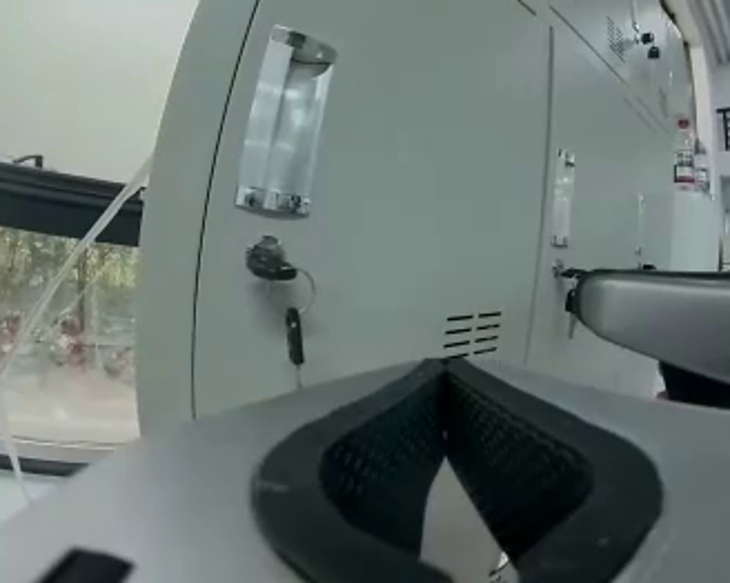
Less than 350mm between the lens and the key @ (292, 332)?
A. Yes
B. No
A
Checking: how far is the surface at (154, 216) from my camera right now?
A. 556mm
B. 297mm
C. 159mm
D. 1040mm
C
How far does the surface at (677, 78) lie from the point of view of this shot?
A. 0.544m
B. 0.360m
A
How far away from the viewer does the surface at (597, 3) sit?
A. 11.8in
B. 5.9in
A
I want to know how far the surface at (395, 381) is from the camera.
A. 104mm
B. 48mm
A
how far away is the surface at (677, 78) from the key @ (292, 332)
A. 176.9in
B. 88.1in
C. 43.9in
C
